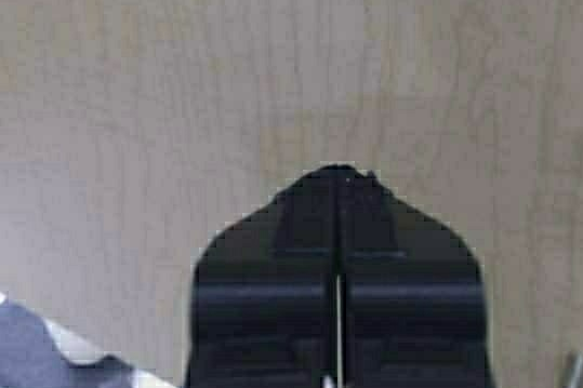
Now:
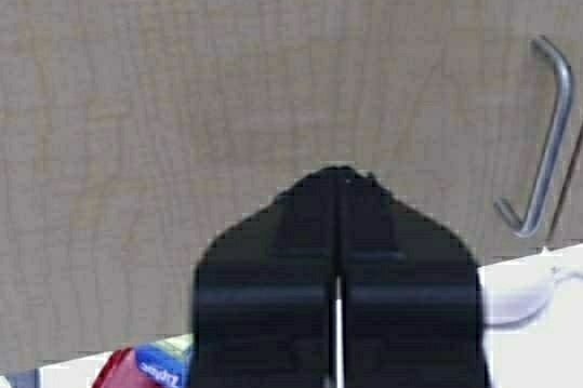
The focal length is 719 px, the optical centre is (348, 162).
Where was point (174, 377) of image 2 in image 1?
hidden
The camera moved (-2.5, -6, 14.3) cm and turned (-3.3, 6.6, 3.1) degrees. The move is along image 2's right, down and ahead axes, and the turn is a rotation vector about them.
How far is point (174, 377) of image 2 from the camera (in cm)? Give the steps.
Same point in image 1: hidden, so can't triangulate
Depth by eye ≈ 62.2 cm
